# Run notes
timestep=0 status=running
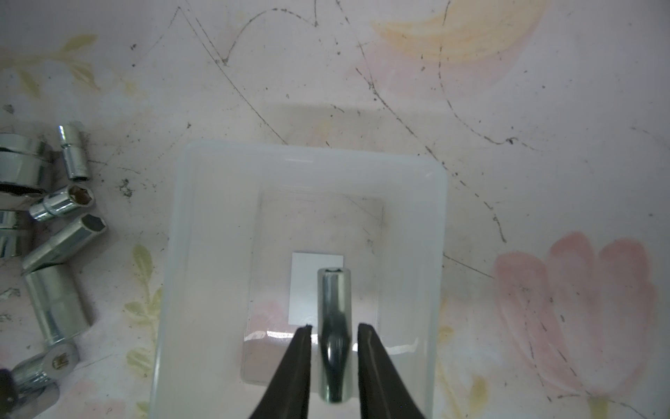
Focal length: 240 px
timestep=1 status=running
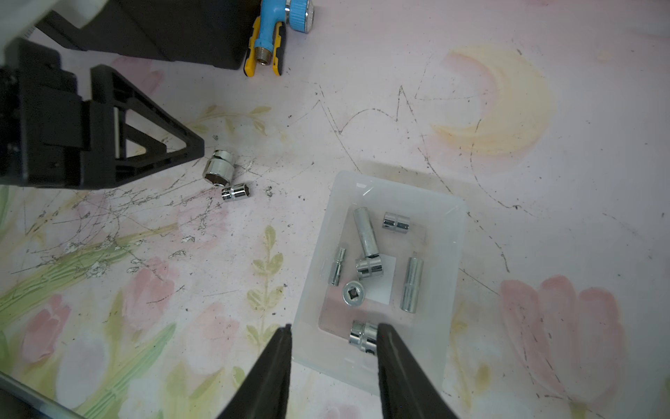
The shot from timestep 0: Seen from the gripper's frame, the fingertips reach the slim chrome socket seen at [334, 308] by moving 0.00 m right, 0.02 m up and 0.00 m back.
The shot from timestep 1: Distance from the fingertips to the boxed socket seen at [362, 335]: 0.16 m.
